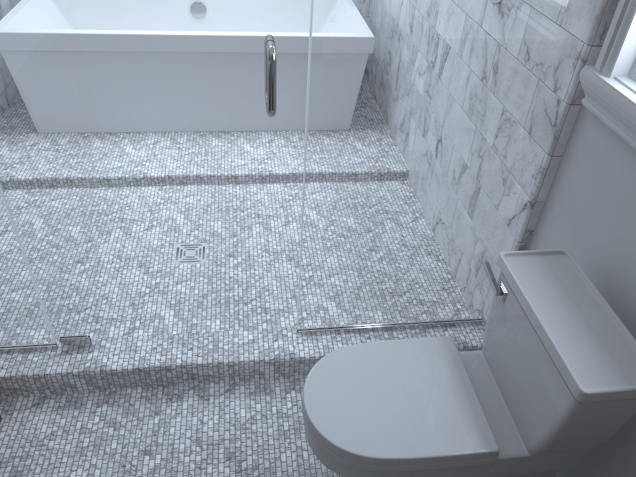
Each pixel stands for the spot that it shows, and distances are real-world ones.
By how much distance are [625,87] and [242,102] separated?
11.0 ft

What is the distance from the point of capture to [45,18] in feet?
14.4

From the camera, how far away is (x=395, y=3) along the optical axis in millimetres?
4785

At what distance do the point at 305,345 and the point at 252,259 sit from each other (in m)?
1.67

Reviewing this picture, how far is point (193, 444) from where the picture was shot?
1.75 metres

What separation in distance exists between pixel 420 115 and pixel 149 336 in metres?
2.67

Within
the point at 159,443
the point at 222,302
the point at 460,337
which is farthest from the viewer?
the point at 222,302

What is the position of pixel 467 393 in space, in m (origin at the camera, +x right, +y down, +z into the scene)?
(0.38, 0.40, 1.41)

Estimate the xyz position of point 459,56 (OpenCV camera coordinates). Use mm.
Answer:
(1074, -1380, 4168)

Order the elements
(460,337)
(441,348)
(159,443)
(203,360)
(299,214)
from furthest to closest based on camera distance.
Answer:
1. (299,214)
2. (460,337)
3. (203,360)
4. (159,443)
5. (441,348)

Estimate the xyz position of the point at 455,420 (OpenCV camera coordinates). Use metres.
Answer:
(0.34, 0.44, 1.34)

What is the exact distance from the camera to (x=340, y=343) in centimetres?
198

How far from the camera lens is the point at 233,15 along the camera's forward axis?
15.8ft

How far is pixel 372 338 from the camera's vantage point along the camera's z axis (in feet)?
6.58

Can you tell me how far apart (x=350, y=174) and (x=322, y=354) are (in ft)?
8.33

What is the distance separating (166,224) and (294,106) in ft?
4.94

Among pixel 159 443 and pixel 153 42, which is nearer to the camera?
pixel 159 443

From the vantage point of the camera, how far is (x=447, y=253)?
4.24 meters

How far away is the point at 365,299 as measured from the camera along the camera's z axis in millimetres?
3807

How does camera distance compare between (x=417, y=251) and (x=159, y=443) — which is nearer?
(x=159, y=443)

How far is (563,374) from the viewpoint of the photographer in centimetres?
116

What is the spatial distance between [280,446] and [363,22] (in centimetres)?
390

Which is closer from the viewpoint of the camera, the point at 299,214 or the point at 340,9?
the point at 299,214
